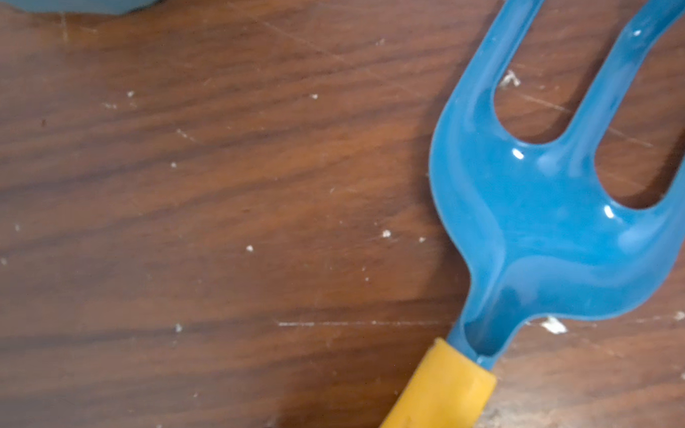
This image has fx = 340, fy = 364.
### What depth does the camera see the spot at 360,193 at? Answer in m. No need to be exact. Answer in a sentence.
The spot at 360,193 is at a depth of 0.10 m.

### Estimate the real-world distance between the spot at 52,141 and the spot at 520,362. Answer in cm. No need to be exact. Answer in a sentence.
The segment joining the spot at 52,141 and the spot at 520,362 has a length of 15 cm.

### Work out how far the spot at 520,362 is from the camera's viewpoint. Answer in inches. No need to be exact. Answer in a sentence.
Looking through the camera, the spot at 520,362 is about 4 in away.

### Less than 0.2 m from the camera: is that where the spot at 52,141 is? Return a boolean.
true

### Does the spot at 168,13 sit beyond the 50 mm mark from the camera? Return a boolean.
true

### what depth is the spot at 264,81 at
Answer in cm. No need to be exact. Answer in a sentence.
The distance between the lens and the spot at 264,81 is 10 cm.

